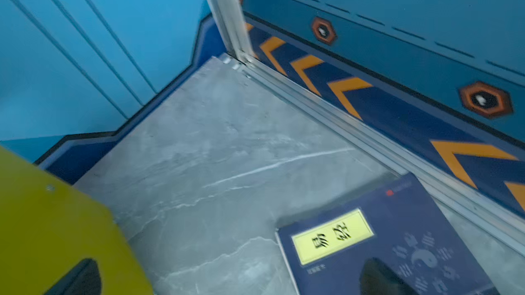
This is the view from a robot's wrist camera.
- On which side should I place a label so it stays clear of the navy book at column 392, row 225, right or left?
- Left.
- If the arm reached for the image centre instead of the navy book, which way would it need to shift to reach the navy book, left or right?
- Right.
